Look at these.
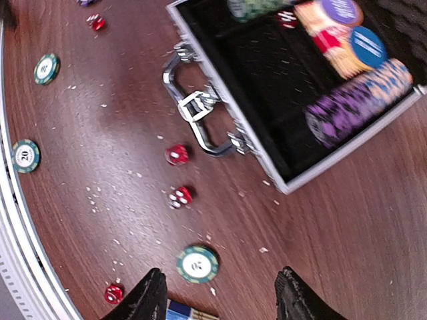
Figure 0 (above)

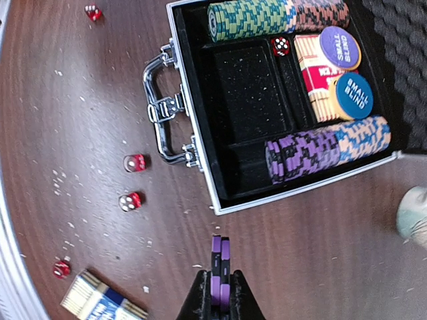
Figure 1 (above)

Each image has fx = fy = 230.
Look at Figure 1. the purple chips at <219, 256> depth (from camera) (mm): 81
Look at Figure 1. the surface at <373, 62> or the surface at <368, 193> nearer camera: surface at <373, 62>
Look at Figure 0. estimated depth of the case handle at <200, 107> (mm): 192
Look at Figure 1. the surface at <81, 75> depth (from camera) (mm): 211
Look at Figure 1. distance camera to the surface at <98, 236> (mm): 215
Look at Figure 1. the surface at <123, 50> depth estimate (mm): 213
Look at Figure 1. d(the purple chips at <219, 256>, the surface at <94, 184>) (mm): 186
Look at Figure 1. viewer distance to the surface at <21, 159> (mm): 209
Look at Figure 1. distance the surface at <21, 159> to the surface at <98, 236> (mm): 141
